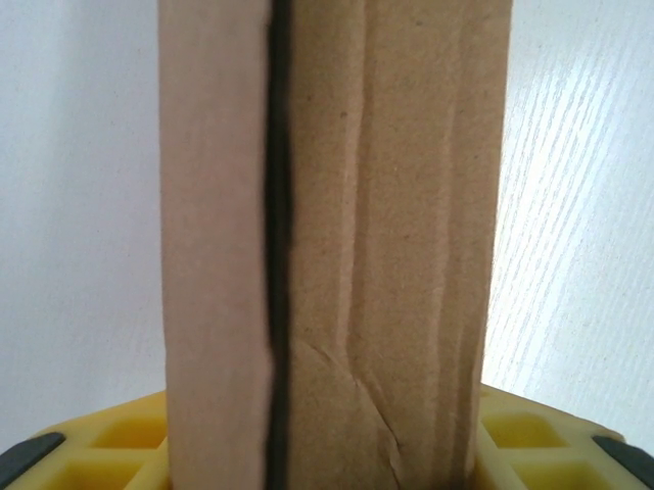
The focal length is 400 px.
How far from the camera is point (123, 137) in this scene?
153 millimetres

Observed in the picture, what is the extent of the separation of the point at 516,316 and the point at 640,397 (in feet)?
0.21

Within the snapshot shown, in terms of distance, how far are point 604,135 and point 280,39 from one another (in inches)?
6.10

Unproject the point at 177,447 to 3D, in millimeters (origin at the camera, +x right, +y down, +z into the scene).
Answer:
(-21, 29, 56)

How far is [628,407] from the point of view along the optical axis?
0.17 metres

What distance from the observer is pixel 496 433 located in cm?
7.2

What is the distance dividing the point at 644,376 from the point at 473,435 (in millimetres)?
153

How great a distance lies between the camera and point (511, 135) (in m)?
0.15

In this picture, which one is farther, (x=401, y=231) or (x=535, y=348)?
(x=535, y=348)

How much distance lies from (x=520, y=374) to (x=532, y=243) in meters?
0.05

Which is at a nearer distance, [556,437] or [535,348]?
[556,437]

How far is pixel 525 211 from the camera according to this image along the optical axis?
15.7 centimetres

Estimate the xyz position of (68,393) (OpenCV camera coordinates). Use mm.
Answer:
(-105, 61, 163)

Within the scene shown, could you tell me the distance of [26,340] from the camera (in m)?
0.16

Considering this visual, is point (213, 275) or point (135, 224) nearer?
point (213, 275)

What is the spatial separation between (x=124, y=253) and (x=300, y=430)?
0.13 meters

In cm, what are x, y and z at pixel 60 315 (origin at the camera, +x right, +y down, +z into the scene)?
(-10.6, 2.9, 16.0)

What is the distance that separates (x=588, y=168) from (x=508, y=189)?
3.2 centimetres

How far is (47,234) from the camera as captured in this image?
0.513ft

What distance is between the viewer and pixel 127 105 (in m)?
0.15

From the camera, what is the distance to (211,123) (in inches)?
2.08
